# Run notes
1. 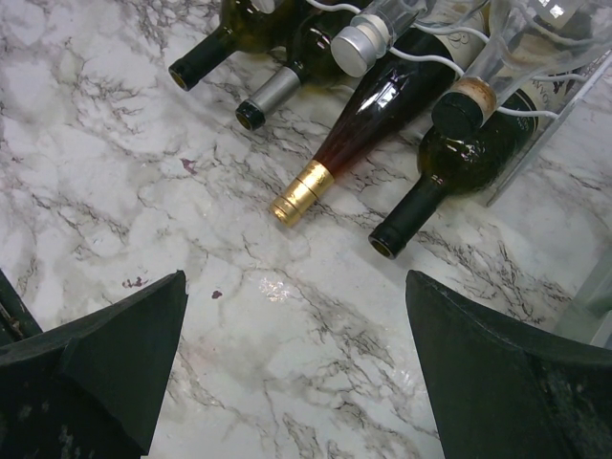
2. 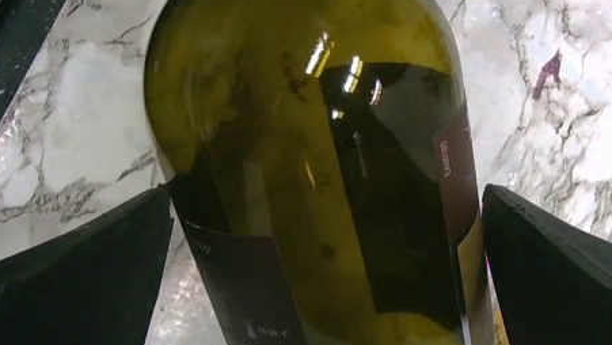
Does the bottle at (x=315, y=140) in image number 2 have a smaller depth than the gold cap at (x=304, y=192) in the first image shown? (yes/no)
Yes.

